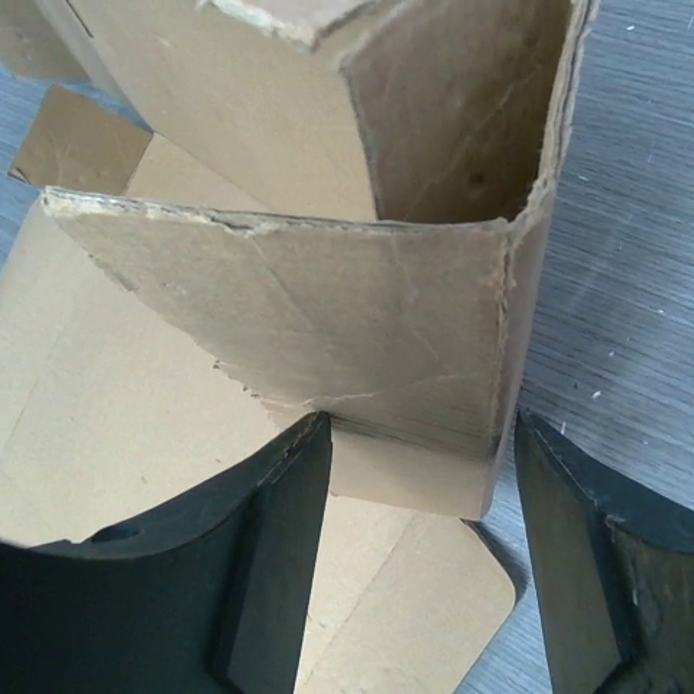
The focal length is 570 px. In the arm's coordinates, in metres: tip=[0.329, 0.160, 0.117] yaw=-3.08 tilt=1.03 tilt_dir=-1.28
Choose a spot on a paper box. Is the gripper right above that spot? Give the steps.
Paper box: pixel (370, 347)
Spot straight below the gripper: (417, 421)
Error right in the image ≈ 0.006 m (measured in the arm's xy plane; from this camera angle, the point appears left of the landing spot)
Error up in the image ≈ 0.015 m
Image right, in the arm's axes = (cos(yaw), sin(yaw)) = (cos(-3.08), sin(-3.08)) = (-0.998, -0.062)
Image up, in the arm's axes = (-sin(yaw), cos(yaw)) = (0.062, -0.998)
Move = error right · image right + error up · image up = 0.006 · (-0.998, -0.062) + 0.015 · (0.062, -0.998) = (-0.005, -0.015) m
Goal = tip + move = (0.329, 0.160) + (-0.005, -0.015) = (0.324, 0.145) m
Distance to move = √((-0.005)² + (-0.015)²) = 0.016 m
Lined up (within 0.02 m)? 0.016 < 0.02, so yes
